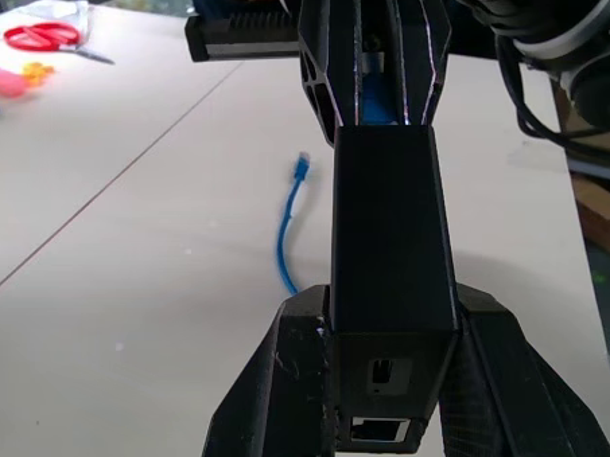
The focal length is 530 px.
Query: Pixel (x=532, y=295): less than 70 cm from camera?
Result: yes
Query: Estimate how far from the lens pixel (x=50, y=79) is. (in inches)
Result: 23.1 in
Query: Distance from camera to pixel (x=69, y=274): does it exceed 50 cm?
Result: no
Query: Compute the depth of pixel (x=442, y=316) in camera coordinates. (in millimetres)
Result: 75 mm
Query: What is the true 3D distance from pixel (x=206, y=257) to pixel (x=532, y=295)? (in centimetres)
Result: 21.8 cm
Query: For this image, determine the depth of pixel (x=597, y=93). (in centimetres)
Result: 25.6 cm
